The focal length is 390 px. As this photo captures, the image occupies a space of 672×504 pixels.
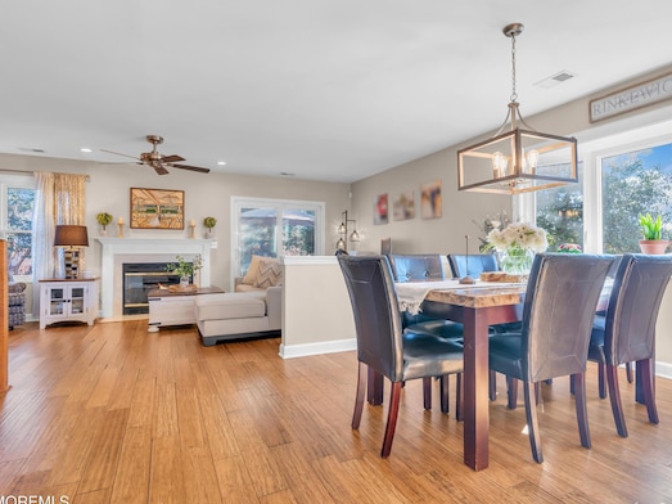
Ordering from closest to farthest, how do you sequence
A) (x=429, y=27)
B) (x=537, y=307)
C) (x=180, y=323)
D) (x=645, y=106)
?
(x=537, y=307) < (x=429, y=27) < (x=645, y=106) < (x=180, y=323)

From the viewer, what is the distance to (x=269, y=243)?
24.0ft

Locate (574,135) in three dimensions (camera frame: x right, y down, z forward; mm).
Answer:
(2194, -1066, 3506)

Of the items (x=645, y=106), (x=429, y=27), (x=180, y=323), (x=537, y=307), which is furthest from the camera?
(x=180, y=323)

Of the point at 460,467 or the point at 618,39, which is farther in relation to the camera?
the point at 618,39

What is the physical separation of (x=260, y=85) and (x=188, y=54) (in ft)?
2.14

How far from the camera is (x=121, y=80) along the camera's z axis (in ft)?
10.6

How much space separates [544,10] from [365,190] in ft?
16.4

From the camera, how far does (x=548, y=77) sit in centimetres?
307

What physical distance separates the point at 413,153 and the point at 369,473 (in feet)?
14.9

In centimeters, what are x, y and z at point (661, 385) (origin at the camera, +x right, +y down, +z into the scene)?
(237, 97, 275)

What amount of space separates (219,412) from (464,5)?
9.09 feet

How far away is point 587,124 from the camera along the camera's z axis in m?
3.41

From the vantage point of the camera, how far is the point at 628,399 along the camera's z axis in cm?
247

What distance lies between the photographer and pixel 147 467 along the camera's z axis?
1773 millimetres

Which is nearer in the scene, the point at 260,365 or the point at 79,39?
the point at 79,39

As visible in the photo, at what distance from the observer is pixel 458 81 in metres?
3.17

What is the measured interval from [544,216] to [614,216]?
68cm

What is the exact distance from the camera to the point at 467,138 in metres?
4.70

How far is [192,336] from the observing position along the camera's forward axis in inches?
186

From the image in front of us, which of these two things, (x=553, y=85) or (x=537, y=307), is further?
(x=553, y=85)

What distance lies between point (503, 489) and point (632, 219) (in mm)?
2908

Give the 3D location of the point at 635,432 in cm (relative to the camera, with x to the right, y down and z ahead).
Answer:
(158, 95, 200)
